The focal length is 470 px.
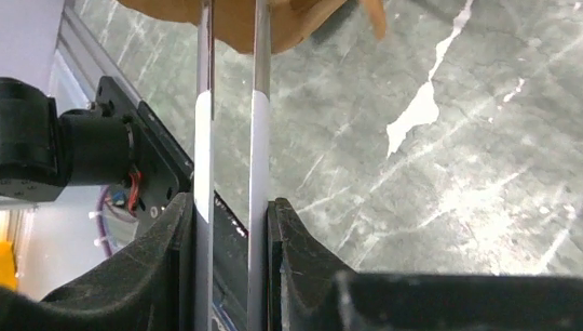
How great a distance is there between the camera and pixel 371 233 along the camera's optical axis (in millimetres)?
239

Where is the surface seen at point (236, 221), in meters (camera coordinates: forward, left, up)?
(0.321, 0.038, -0.038)

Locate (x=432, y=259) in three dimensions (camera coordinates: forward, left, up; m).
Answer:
(0.215, -0.062, -0.041)

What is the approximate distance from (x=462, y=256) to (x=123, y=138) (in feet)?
0.988

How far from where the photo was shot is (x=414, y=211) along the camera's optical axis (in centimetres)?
22.2

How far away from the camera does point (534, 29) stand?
0.601ft

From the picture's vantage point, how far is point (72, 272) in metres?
0.568

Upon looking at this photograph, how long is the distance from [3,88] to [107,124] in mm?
88

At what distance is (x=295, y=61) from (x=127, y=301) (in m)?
0.228

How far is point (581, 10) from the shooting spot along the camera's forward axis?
172 millimetres

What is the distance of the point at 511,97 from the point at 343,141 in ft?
0.284

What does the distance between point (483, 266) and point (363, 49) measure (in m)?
0.117

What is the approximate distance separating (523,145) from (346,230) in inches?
3.86

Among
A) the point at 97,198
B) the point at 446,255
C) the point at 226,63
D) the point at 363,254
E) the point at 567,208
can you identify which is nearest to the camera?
the point at 567,208

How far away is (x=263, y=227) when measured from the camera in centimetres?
12.6

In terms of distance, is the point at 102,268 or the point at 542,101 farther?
the point at 542,101

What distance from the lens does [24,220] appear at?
74.1 centimetres

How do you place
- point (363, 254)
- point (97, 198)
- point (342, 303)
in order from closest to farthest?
point (342, 303)
point (363, 254)
point (97, 198)

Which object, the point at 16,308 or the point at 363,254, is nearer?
the point at 16,308

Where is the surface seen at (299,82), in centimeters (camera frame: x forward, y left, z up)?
(27.6, -0.4, 4.9)

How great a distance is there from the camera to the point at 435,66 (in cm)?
21.3

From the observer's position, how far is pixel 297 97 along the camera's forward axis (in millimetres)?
278

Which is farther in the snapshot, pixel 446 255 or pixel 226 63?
pixel 226 63
